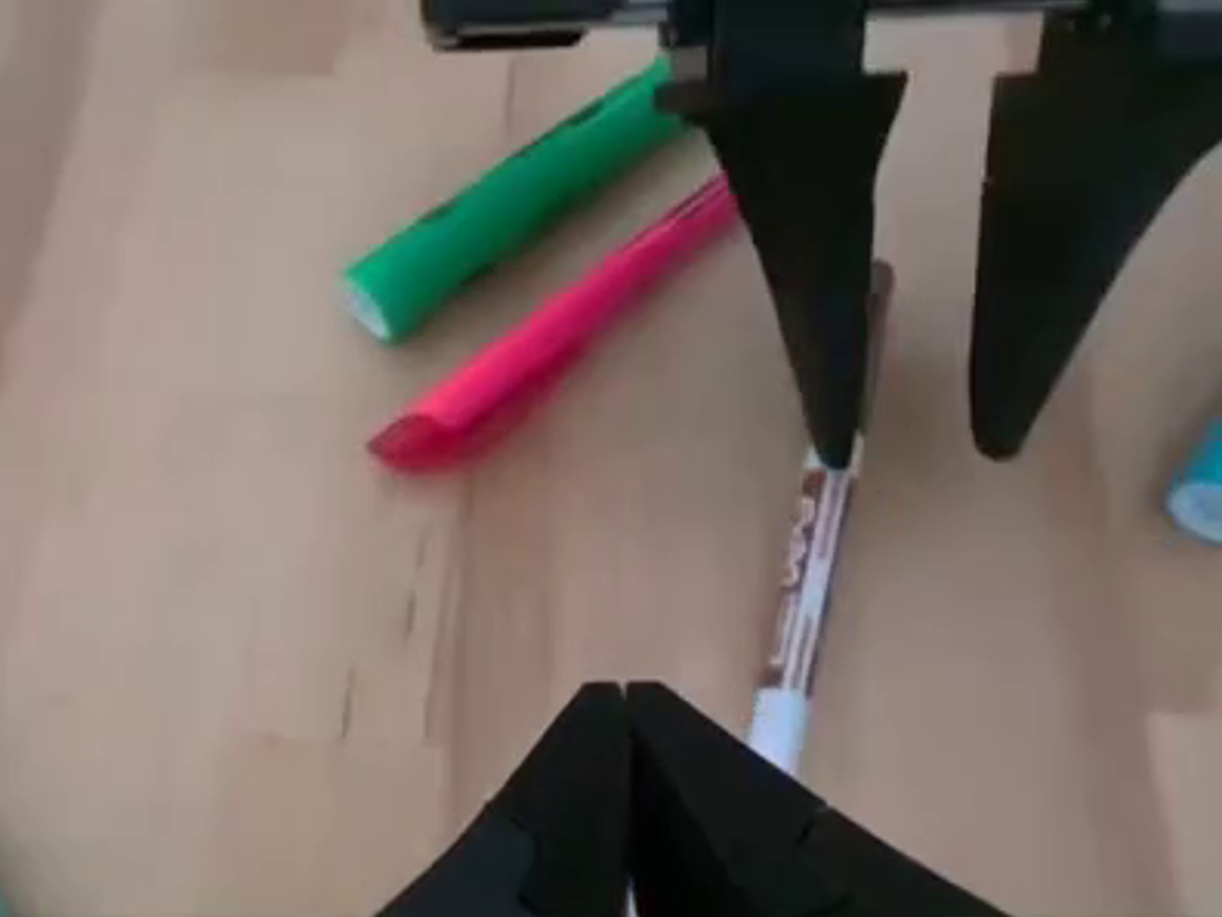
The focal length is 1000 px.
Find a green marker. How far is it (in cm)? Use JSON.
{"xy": [486, 223], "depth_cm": 22.8}
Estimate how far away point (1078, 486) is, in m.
0.218
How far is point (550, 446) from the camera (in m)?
0.223
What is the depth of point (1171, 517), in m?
0.215
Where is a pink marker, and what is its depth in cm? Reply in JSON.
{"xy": [452, 424], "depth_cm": 21.3}
